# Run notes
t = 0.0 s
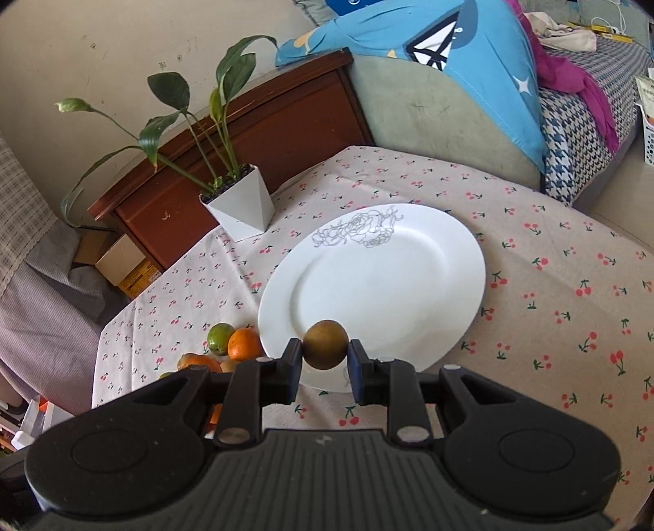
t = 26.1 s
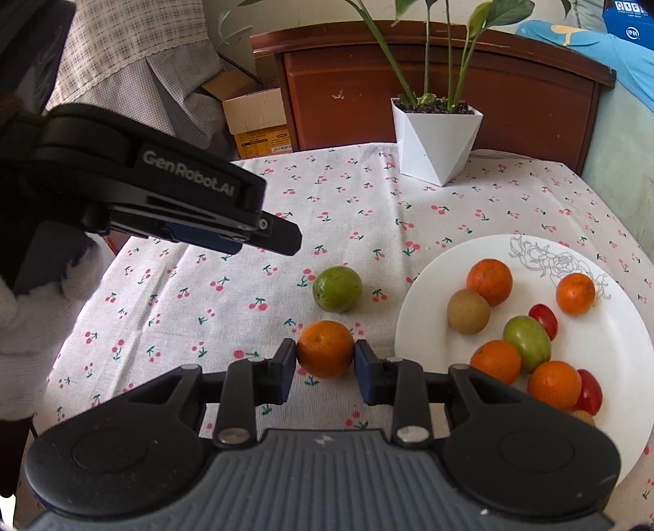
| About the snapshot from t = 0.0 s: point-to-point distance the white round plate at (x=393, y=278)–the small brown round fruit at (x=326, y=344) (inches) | 5.5 |
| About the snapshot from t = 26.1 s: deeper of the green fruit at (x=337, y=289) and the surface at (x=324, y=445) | green fruit at (x=337, y=289) |
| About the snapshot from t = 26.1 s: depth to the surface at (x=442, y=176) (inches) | 11.8 |
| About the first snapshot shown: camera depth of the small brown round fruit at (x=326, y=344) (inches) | 5.4 |
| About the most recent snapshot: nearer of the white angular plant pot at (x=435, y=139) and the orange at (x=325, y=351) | orange |
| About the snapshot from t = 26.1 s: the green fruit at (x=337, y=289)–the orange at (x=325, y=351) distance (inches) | 2.6 |
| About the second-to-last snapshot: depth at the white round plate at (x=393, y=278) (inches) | 10.3 |
